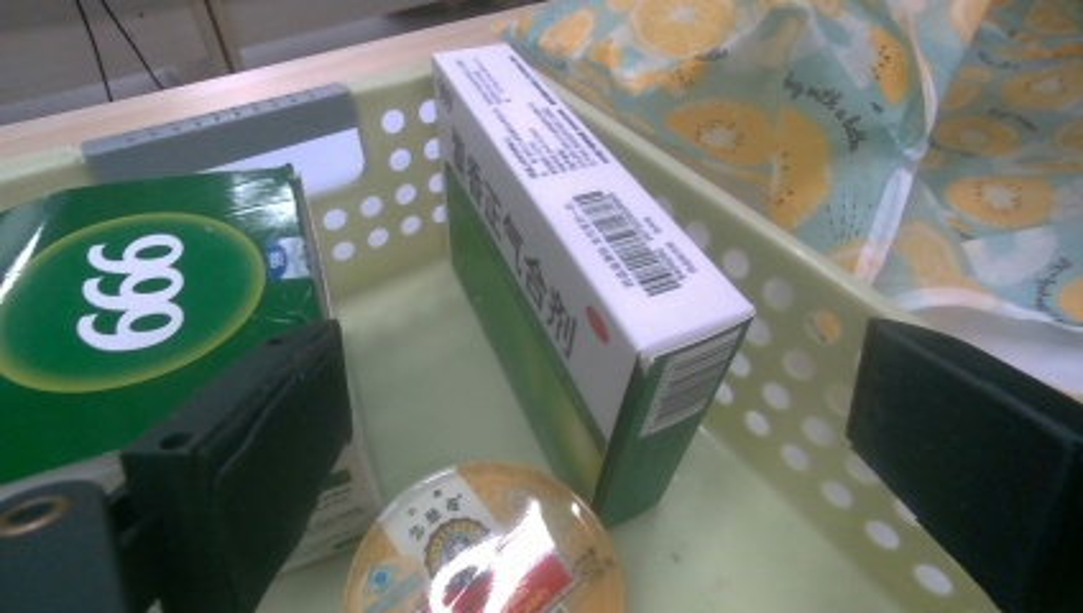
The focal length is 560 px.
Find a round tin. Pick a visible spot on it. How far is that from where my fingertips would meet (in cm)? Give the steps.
Where the fingertips would meet: pixel (589, 343), depth ≈ 11.4 cm
Round tin: pixel (486, 542), depth ≈ 14.6 cm
Forward = object depth - fingertip depth = 14.6 - 11.4 = 3.2 cm
Right of the fingertips ≈ -2.4 cm
Down from the fingertips ≈ 5.5 cm
Total distance = √(forward² + right² + down²) = √(3.2² + (-2.4)² + 5.5²) = 6.8 cm
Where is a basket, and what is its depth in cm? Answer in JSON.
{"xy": [780, 532], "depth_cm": 17.8}
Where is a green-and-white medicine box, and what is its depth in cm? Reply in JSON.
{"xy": [614, 315], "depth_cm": 11.2}
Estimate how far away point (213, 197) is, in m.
0.149
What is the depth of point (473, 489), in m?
0.154
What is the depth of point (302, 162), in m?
0.193
